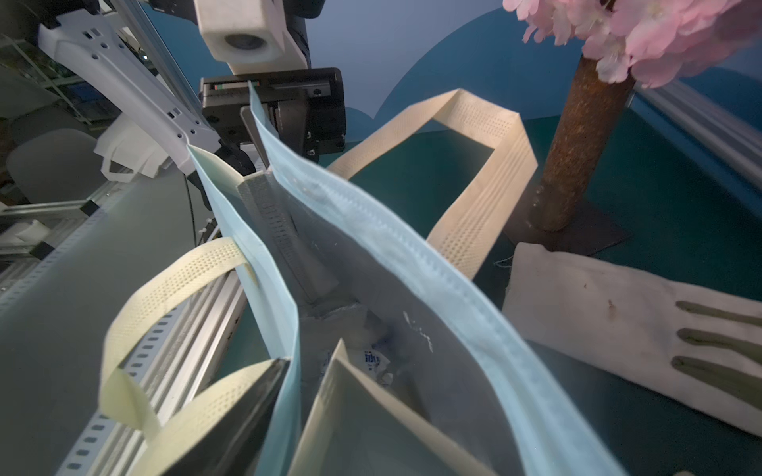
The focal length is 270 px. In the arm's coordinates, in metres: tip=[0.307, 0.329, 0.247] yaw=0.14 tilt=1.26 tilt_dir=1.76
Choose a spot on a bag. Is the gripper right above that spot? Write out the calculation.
Bag: pixel (676, 336)
Where the gripper would land: (414, 462)
Offset right in the image ~ 0.284 m
Offset up in the image ~ 0.094 m
Image right, in the arm's axes = (cos(yaw), sin(yaw)) = (cos(0.14), sin(0.14)) = (0.990, 0.140)
Image up, in the arm's axes = (-sin(yaw), cos(yaw)) = (-0.140, 0.990)
Move = offset right * image right + offset up * image up = 0.284 * (0.990, 0.140) + 0.094 * (-0.140, 0.990) = (0.268, 0.133) m
New position = tip + move = (0.307, 0.329) + (0.268, 0.133) = (0.575, 0.462) m
Distance to move = sqrt(0.268**2 + 0.133**2) = 0.299 m
Lined up (within 0.02 m)? 0.299 >= 0.02, so no
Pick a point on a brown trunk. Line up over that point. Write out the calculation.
Brown trunk: pixel (596, 101)
Where the gripper would land: (414, 462)
Offset right in the image ~ 0.206 m
Offset up in the image ~ 0.237 m
Image right, in the arm's axes = (cos(yaw), sin(yaw)) = (cos(0.14), sin(0.14)) = (0.990, 0.140)
Image up, in the arm's axes = (-sin(yaw), cos(yaw)) = (-0.140, 0.990)
Move = offset right * image right + offset up * image up = 0.206 * (0.990, 0.140) + 0.237 * (-0.140, 0.990) = (0.171, 0.263) m
New position = tip + move = (0.307, 0.329) + (0.171, 0.263) = (0.478, 0.592) m
Distance to move = sqrt(0.171**2 + 0.263**2) = 0.314 m
Lined up already (within 0.02 m)? 0.314 >= 0.02, so no
